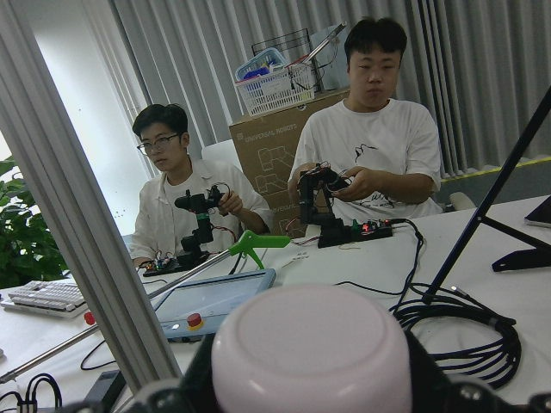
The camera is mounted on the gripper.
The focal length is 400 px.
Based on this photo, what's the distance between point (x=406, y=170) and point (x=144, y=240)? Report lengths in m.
roughly 1.085 m
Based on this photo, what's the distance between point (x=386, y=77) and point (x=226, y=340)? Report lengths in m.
roughly 1.248 m
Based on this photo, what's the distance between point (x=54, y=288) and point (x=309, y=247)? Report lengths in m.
roughly 0.845 m
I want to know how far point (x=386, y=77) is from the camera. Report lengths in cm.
roughly 123.3 cm
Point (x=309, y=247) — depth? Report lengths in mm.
roughly 1108 mm
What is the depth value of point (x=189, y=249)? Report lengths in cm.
roughly 121.4 cm
